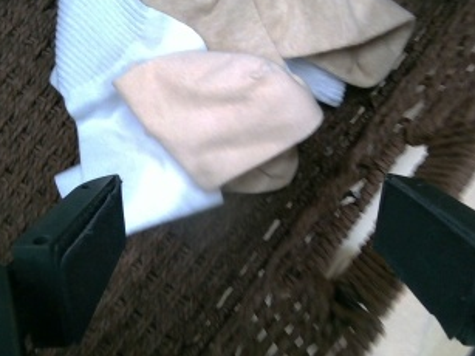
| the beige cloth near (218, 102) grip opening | 7.1 cm |
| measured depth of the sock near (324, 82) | 21.3 cm |
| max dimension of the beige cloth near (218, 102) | 10.0 cm |
